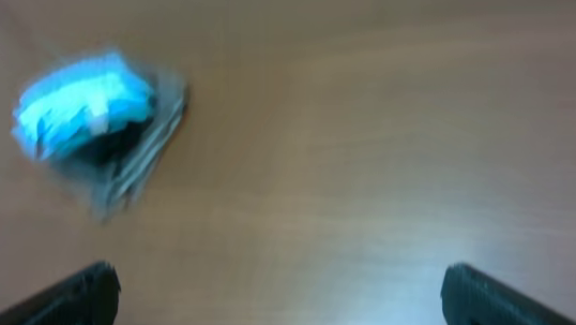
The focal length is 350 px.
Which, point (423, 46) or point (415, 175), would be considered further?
point (423, 46)

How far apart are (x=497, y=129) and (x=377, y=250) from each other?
10.56 inches

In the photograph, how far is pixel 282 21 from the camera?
2.270 ft

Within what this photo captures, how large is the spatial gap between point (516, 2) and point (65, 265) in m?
0.935

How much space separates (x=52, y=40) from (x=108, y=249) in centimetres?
57.9

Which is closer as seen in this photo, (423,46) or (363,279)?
(363,279)

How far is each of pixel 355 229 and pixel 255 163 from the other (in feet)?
0.754

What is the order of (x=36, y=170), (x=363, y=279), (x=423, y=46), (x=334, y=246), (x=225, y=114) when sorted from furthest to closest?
(x=36, y=170), (x=225, y=114), (x=423, y=46), (x=334, y=246), (x=363, y=279)

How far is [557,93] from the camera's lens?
0.541 meters

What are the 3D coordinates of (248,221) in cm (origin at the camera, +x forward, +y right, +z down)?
(58.3, -6.6, 9.8)

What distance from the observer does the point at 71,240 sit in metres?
0.684

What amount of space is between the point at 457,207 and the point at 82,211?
710 millimetres

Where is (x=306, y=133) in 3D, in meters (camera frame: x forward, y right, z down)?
(0.654, 0.035, -0.055)

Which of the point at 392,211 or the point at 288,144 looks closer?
the point at 392,211

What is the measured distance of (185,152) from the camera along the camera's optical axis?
0.727 metres

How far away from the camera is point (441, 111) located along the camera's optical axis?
23.21 inches

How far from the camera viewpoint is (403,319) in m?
0.435

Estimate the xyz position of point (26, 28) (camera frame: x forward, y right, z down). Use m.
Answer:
(0.831, -0.652, -0.333)

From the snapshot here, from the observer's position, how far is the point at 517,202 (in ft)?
1.545

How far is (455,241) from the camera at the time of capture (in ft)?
1.534

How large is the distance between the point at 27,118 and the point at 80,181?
161mm

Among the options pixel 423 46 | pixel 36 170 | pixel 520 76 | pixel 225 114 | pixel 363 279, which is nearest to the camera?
pixel 363 279

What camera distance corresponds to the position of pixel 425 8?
618 mm
